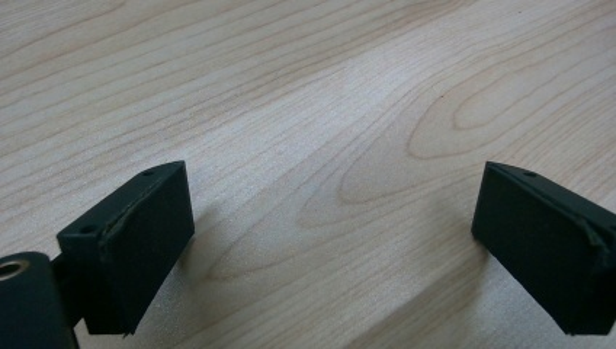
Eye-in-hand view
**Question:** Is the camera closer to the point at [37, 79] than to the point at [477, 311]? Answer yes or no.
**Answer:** No

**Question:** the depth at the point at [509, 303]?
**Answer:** Roughly 13.5 cm from the viewpoint.

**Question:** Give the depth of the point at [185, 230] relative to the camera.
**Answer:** Looks like 9.9 cm.

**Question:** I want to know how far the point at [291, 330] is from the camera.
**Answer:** The point at [291, 330] sits about 13.1 cm away.

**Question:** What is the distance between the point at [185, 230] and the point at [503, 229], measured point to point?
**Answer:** It comes to 9.6 cm.

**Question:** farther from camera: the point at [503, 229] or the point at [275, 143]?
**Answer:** I'd go with the point at [275, 143].

